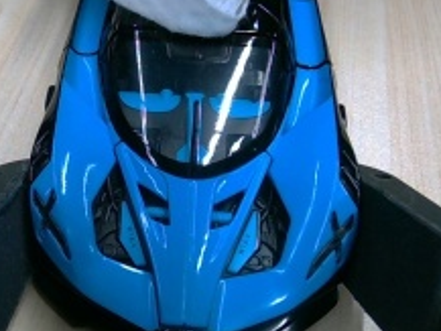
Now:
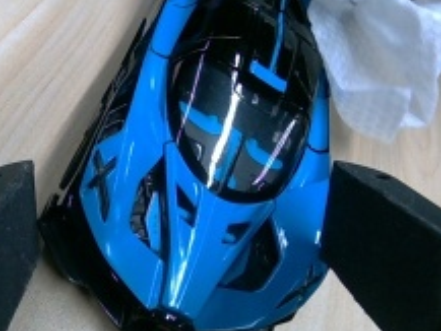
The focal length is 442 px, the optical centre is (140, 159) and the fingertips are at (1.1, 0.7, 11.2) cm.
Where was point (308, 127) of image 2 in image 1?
[292, 46]
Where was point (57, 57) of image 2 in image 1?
[24, 66]
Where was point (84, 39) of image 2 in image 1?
[48, 38]
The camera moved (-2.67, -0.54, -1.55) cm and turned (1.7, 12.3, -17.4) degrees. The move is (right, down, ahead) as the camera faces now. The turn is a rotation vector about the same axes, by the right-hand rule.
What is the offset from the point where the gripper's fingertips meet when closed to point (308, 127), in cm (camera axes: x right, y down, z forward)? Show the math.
In image 1: (292, 46)
Lens distortion: small
With the camera's turn undone = (292, 46) rotated by (-1.7, -12.3, 17.4) degrees = (215, 99)
Parallax in x = 215 - 308 = -93 px
Pixels from centre = 215 - 140 = 75 px
Depth = (focal length · move right - pixels from centre · move ahead) / parallax = (442 · (-2.67) - 75 · (-1.55)) / (-93) = (-1180.14 - (-116.25)) / (-93) = -1063.89 / (-93) = 11.4 cm
Right of the camera = (x - centre x) · depth / focal length = (308 - 140) · 11.4 / 442 = 4.3 cm
Down from the camera = (y - centre y) · depth / focal length = (127 - 159) · 11.4 / 442 = -0.8 cm
From the fingertips = (right, down, depth) - fingertips = (4.3, -0.8, 11.4) - (1.1, 0.7, 11.2) = (3.2, -1.5, 0.2) cm
If I closed now, would that point be between the fingertips? maybe
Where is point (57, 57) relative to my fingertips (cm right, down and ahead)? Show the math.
In image 1: (24, 66)
Lens distortion: small
With the camera's turn undone = (24, 66) rotated by (-1.7, -12.3, 17.4) degrees = (-47, 25)
Parallax in x = -47 - 57 = -104 px
Pixels from centre = -47 - 140 = -187 px
Depth = (focal length · move right - pixels from centre · move ahead) / parallax = (442 · (-2.67) - (-187) · (-1.55)) / (-104) = (-1180.14 - 289.85) / (-104) = -1469.99 / (-104) = 14.1 cm
Right of the camera = (x - centre x) · depth / focal length = (57 - 140) · 14.1 / 442 = -2.6 cm
Down from the camera = (y - centre y) · depth / focal length = (57 - 159) · 14.1 / 442 = -3.3 cm
From the fingertips = (right, down, depth) - fingertips = (-2.6, -3.3, 14.1) - (1.1, 0.7, 11.2) = (-3.7, -4.0, 2.9) cm
If I closed now, would that point be between the fingertips? no
